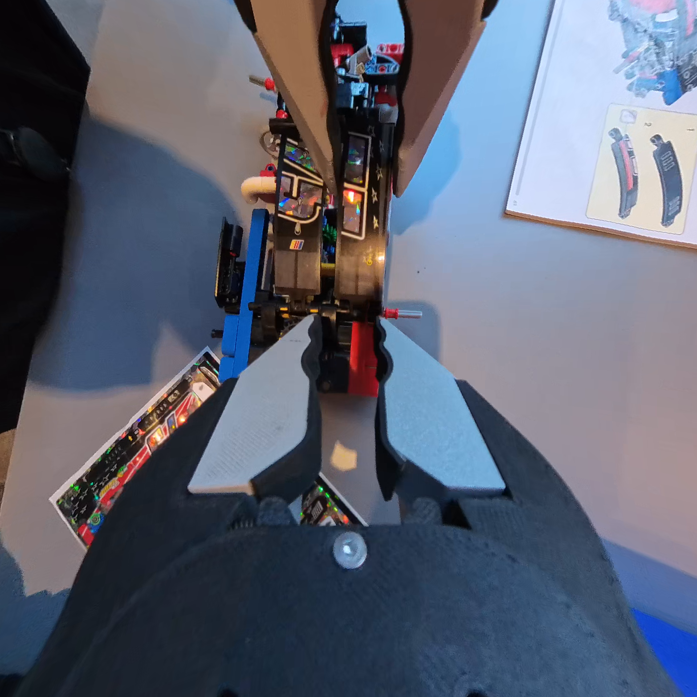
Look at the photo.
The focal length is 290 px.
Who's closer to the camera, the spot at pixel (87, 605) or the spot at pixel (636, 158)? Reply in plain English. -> The spot at pixel (87, 605) is closer.
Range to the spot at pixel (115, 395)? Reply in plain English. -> Looks like 21.8 cm.
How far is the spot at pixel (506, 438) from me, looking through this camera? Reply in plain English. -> The camera is 7.5 cm from the spot at pixel (506, 438).
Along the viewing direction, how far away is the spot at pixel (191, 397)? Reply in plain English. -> 21.2 cm from the camera.
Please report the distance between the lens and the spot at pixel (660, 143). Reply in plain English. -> The depth is 19.4 cm.
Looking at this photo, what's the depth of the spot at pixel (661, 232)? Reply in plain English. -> 18.8 cm, roughly.
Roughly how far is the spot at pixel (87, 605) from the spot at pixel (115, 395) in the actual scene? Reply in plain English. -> That's roughly 21.7 cm.
